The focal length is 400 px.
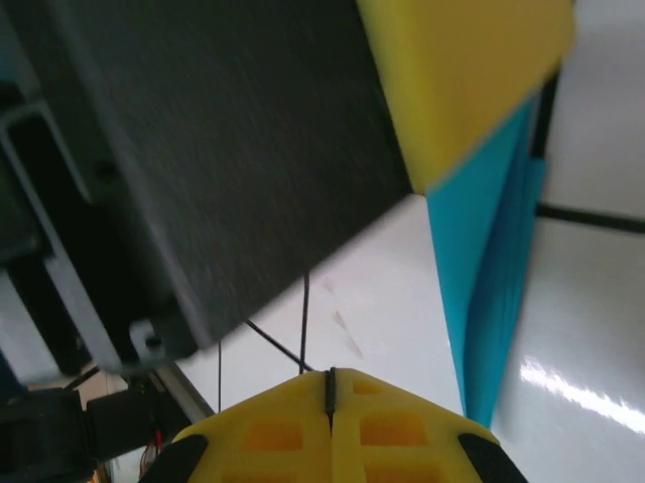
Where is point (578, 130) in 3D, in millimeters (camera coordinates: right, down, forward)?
(66, -30, 102)

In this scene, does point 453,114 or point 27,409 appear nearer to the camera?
point 453,114

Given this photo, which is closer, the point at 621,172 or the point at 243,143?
the point at 243,143

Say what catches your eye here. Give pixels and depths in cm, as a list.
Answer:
- paper [484, 273]: 12.4 cm

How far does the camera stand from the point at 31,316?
6.2 centimetres

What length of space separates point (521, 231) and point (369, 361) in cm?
8.8

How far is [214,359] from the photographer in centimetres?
30.8

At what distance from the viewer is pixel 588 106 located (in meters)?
0.100

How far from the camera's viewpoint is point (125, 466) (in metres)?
0.622

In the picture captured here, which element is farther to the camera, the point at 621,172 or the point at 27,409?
the point at 27,409

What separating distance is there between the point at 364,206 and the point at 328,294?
0.147m

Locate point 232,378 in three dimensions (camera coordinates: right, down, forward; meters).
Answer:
(-0.064, 0.095, 0.284)

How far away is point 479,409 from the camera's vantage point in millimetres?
129

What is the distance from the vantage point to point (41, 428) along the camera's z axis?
0.349 m

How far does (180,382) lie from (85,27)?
1.260 ft

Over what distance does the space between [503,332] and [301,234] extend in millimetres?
98

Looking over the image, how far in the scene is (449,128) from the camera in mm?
42

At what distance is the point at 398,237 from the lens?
0.152 m
